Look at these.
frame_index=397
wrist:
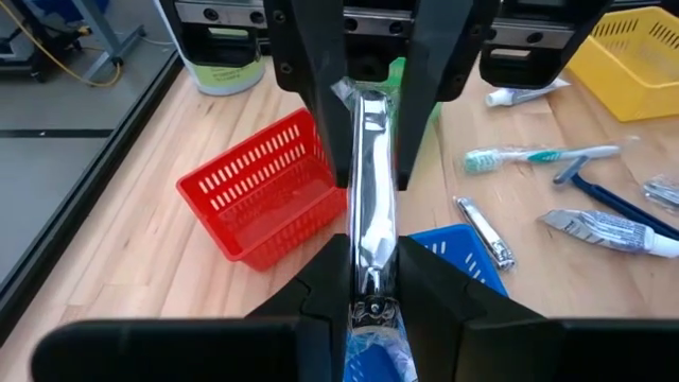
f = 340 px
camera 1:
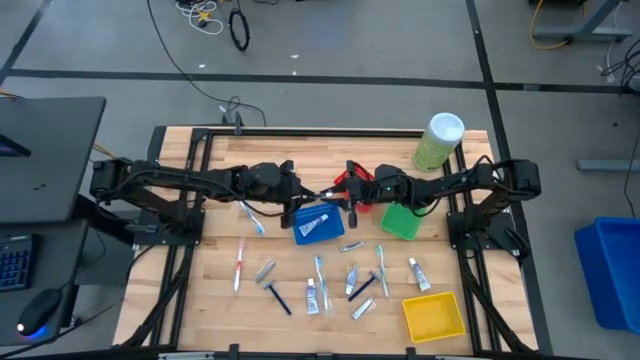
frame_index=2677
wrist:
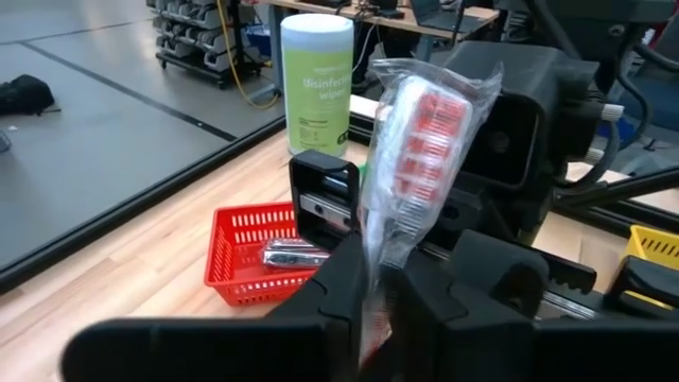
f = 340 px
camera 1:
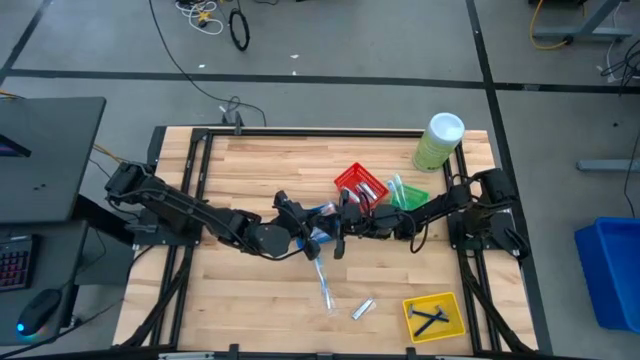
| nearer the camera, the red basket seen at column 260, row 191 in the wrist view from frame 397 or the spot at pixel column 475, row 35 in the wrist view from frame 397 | spot at pixel column 475, row 35 in the wrist view from frame 397 |
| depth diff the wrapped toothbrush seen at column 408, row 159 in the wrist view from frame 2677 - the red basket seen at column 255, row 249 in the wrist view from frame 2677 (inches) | -13.1 |
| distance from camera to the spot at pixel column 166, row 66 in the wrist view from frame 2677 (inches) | 129.2 |
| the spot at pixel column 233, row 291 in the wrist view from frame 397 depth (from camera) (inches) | 11.8 |
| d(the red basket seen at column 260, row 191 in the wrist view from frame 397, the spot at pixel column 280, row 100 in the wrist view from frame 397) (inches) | 6.6 |
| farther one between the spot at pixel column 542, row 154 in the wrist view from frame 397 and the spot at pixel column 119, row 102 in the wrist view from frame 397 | spot at pixel column 119, row 102 in the wrist view from frame 397 |
